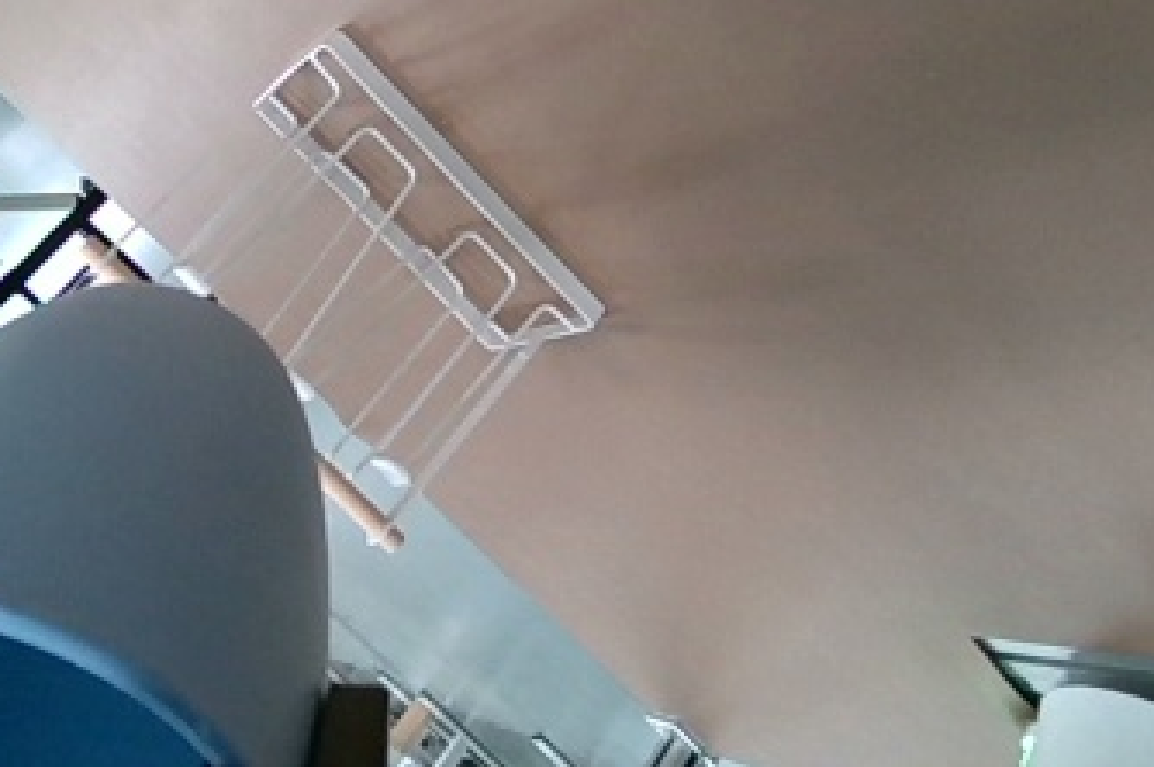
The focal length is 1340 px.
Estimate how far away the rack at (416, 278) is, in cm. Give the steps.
True size ≈ 23.1 cm
Edges: (271, 162), (495, 402)
Size in the image = sqrt((495 - 271)^2 + (402 - 162)^2) = 328 px
Depth = focal length * true size / size in the image = 1340 * 23.1 / 328 = 94.4 cm
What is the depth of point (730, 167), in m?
0.609
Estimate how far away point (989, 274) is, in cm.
55.0
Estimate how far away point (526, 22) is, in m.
0.628
